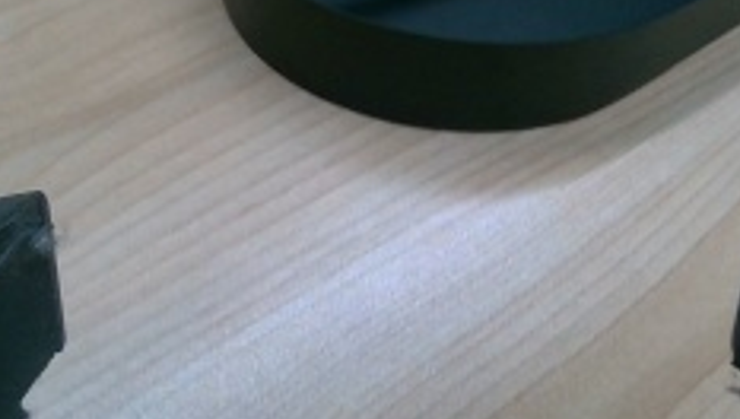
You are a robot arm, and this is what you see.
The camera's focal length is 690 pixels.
Of pixel (246, 144) and pixel (284, 392), the one sitting further away is pixel (246, 144).
As for pixel (188, 131) and pixel (211, 284), the farther away is pixel (188, 131).
From the lens, pixel (538, 195) is about 0.178 meters away.
The distance from the camera to pixel (408, 242) is 0.166 meters.
The distance between the camera and pixel (713, 328) comes out to 0.158 meters.
